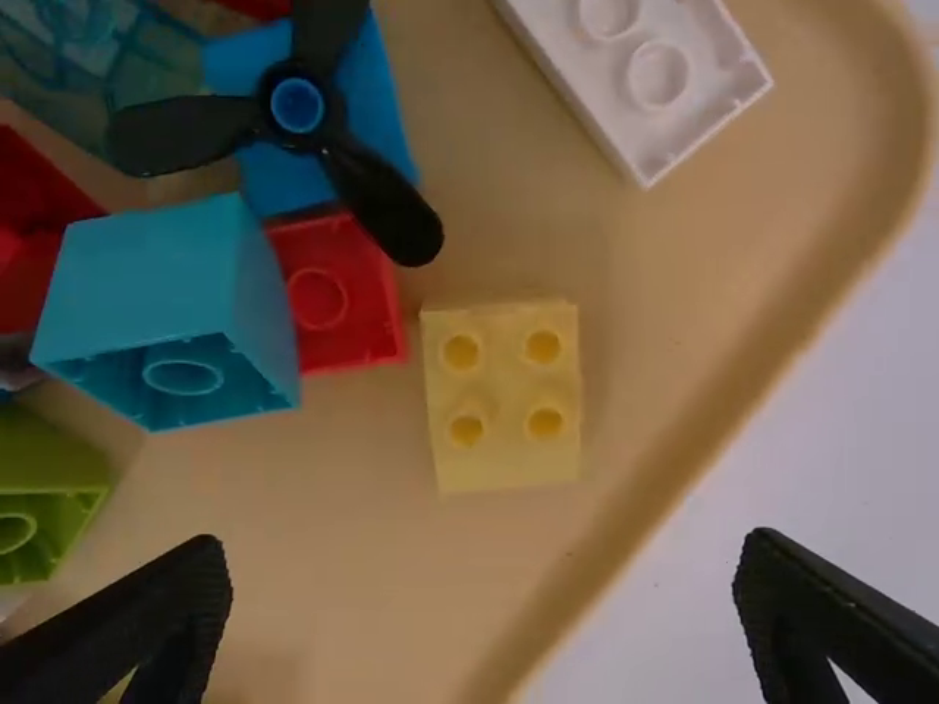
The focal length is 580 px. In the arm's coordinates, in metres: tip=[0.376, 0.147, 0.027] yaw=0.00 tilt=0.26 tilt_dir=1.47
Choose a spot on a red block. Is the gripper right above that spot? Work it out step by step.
Red block: at (333, 289)
Where the gripper would land: (480, 480)
Gap right in the image ≈ -0.031 m
Gap up in the image ≈ 0.043 m
Image right, in the arm's axes = (cos(yaw), sin(yaw)) = (cos(0.00), sin(0.00)) = (1.000, 0.000)
Image up, in the arm's axes = (-sin(yaw), cos(yaw)) = (0.000, 1.000)
Move = gap right · image right + gap up · image up = -0.031 · (1.000, 0.000) + 0.043 · (0.000, 1.000) = (-0.031, 0.043) m
Goal = tip + move = (0.376, 0.147) + (-0.031, 0.043) = (0.345, 0.190) m
Length of the move = √((-0.031)² + 0.043²) = 0.053 m
Lined up (within 0.02 m)? 0.053 ≥ 0.02, so no
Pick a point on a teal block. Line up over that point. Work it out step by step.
Teal block: at (169, 307)
Where the gripper would land: (480, 480)
Gap right in the image ≈ -0.053 m
Gap up in the image ≈ 0.042 m
Image right, in the arm's axes = (cos(yaw), sin(yaw)) = (cos(0.00), sin(0.00)) = (1.000, 0.000)
Image up, in the arm's axes = (-sin(yaw), cos(yaw)) = (0.000, 1.000)
Move = gap right · image right + gap up · image up = -0.053 · (1.000, 0.000) + 0.042 · (0.000, 1.000) = (-0.053, 0.042) m
Goal = tip + move = (0.376, 0.147) + (-0.053, 0.042) = (0.323, 0.189) m
Length of the move = √((-0.053)² + 0.042²) = 0.068 m
Lined up already (within 0.02 m)? 0.068 ≥ 0.02, so no
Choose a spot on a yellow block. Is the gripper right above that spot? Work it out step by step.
Yellow block: at (505, 396)
Where the gripper would land: (480, 480)
Gap right in the image ≈ 0.005 m
Gap up in the image ≈ 0.020 m
Image right, in the arm's axes = (cos(yaw), sin(yaw)) = (cos(0.00), sin(0.00)) = (1.000, 0.000)
Image up, in the arm's axes = (-sin(yaw), cos(yaw)) = (0.000, 1.000)
Move = gap right · image right + gap up · image up = 0.005 · (1.000, 0.000) + 0.020 · (0.000, 1.000) = (0.005, 0.020) m
Goal = tip + move = (0.376, 0.147) + (0.005, 0.020) = (0.381, 0.167) m
Length of the move = √(0.005² + 0.020²) = 0.021 m
Lined up (within 0.02 m)? 0.021 ≥ 0.02, so no
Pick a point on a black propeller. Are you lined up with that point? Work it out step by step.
Black propeller: at (360, 178)
Where the gripper would land: (480, 480)
Gap right in the image ≈ -0.022 m
Gap up in the image ≈ 0.064 m
Image right, in the arm's axes = (cos(yaw), sin(yaw)) = (cos(0.00), sin(0.00)) = (1.000, 0.000)
Image up, in the arm's axes = (-sin(yaw), cos(yaw)) = (0.000, 1.000)
Move = gap right · image right + gap up · image up = -0.022 · (1.000, 0.000) + 0.064 · (0.000, 1.000) = (-0.022, 0.064) m
Goal = tip + move = (0.376, 0.147) + (-0.022, 0.064) = (0.354, 0.211) m
Length of the move = √((-0.022)² + 0.064²) = 0.068 m
Lined up (within 0.02 m)? 0.068 ≥ 0.02, so no
